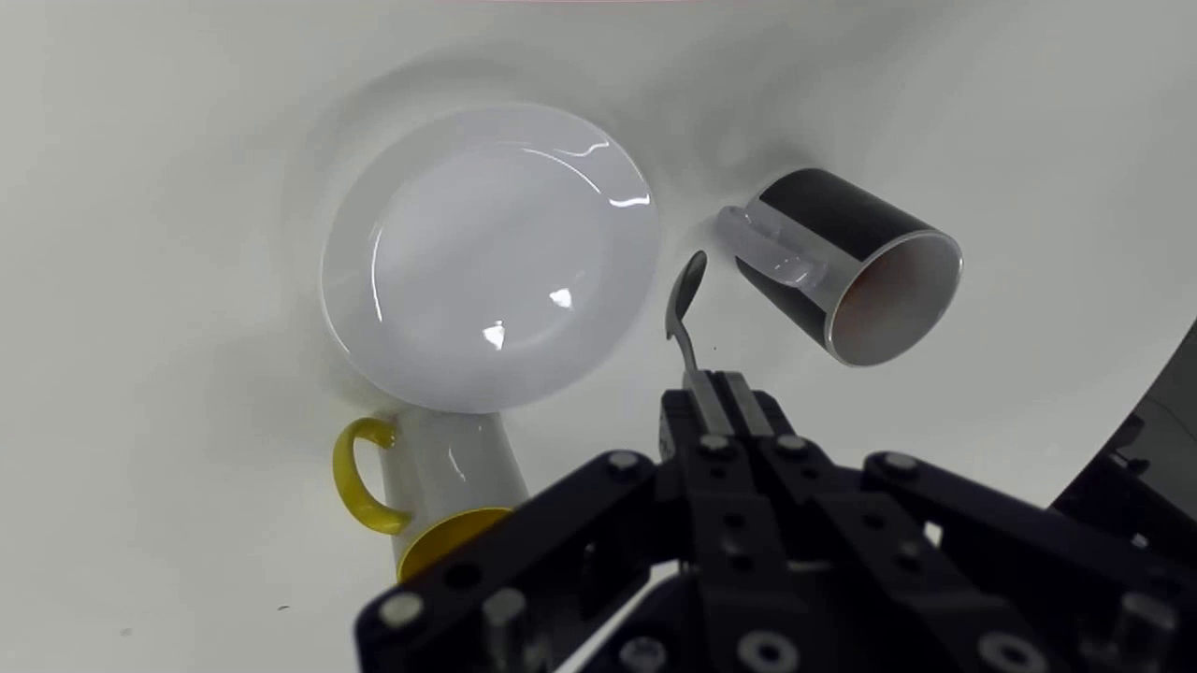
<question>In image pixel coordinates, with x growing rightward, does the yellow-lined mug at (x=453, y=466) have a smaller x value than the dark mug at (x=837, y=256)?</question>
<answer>yes</answer>
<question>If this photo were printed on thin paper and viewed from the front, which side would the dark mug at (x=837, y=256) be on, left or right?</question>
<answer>right</answer>
